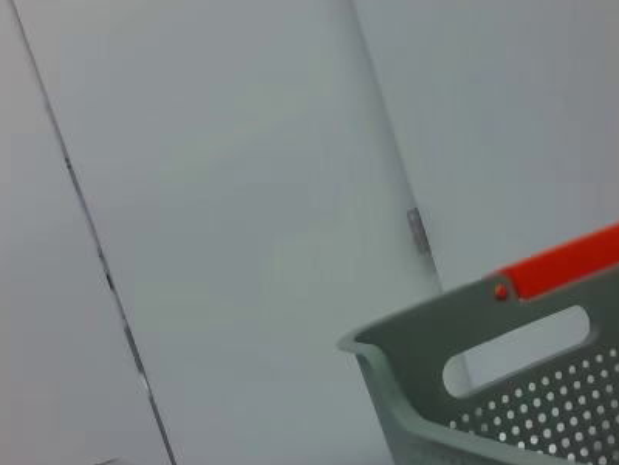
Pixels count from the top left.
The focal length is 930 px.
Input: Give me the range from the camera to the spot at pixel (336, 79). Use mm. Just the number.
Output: 918
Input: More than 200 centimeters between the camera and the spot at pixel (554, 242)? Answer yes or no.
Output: No
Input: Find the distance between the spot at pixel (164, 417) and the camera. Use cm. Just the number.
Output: 87.8
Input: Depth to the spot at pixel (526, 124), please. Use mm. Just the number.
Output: 740
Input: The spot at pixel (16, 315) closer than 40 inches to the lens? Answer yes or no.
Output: Yes
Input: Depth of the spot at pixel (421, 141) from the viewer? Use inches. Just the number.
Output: 34.4
